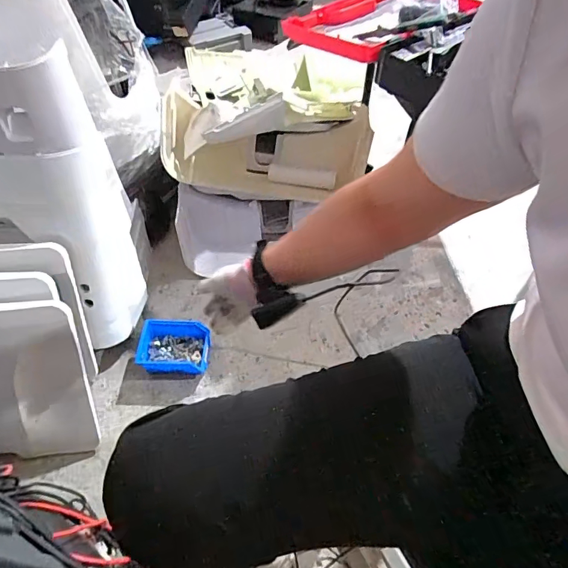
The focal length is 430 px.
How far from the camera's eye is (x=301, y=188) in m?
1.056

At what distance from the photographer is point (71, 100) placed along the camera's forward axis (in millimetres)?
740

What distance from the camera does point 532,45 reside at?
21.6 cm

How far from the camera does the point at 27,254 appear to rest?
75.8cm

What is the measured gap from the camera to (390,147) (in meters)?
1.438

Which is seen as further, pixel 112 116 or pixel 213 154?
pixel 213 154

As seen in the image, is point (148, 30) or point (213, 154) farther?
point (148, 30)

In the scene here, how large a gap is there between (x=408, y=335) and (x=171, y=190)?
2.461 ft

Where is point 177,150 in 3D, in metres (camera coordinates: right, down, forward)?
(-0.258, -0.326, 1.039)

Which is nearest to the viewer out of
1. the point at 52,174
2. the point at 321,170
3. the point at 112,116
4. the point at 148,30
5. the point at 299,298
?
the point at 299,298

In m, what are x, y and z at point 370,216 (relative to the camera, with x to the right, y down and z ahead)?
(0.092, -0.072, 0.459)

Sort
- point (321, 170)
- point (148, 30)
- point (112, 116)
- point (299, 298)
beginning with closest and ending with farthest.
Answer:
1. point (299, 298)
2. point (112, 116)
3. point (321, 170)
4. point (148, 30)

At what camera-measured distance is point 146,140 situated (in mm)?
1059

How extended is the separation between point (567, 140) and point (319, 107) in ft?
2.939

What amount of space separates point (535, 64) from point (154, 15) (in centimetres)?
178.1

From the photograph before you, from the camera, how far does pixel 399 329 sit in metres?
1.018

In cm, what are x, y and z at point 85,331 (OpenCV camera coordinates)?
(-40.9, 9.8, 88.1)

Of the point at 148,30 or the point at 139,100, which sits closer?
the point at 139,100

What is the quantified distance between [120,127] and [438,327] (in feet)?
2.828

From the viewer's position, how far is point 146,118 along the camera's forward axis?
3.533 feet

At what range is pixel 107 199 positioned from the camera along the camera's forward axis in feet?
2.878

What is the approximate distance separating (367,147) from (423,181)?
60.5cm

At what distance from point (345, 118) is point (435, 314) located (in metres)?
0.516
